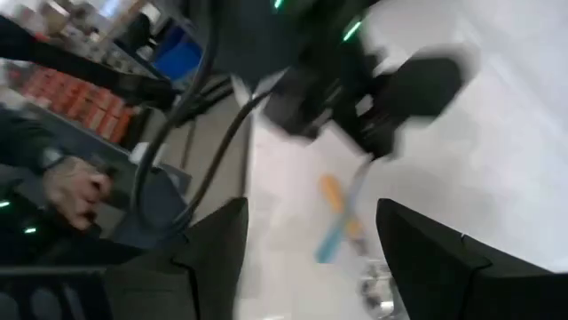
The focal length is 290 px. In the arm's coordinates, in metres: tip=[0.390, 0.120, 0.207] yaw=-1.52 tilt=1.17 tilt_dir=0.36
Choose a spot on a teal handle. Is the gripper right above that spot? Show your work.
Teal handle: at (330, 242)
Going straight down, the gripper lands at: (446, 315)
Gap right in the image ≈ -0.096 m
Gap up in the image ≈ 0.089 m
Image right, in the arm's axes = (cos(yaw), sin(yaw)) = (cos(-1.52), sin(-1.52)) = (0.051, -0.999)
Image up, in the arm's axes = (-sin(yaw), cos(yaw)) = (0.999, 0.051)
Move = gap right × image right + gap up × image up = -0.096 × (0.051, -0.999) + 0.089 × (0.999, 0.051) = (0.084, 0.100) m
Goal = tip + move = (0.390, 0.120) + (0.084, 0.100) = (0.474, 0.220) m
Length of the move = √(0.084² + 0.100²) = 0.131 m
Lined up (within 0.02 m)? 0.131 ≥ 0.02, so no
